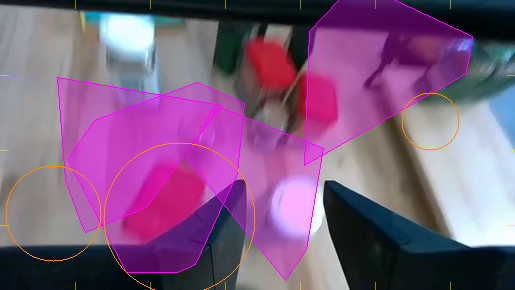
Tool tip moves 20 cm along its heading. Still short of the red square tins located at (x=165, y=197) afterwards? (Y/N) N.
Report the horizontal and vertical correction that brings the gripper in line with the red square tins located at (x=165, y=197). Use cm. left 8.6, down 5.5
